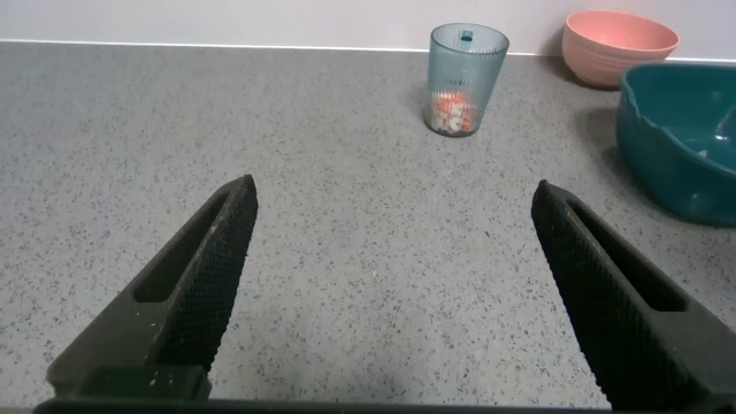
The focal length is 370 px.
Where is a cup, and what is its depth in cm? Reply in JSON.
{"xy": [467, 78], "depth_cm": 40.8}
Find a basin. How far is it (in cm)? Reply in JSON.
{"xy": [681, 155], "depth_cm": 32.5}
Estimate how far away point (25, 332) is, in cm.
27.1
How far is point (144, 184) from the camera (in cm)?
39.0
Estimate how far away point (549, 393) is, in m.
0.25
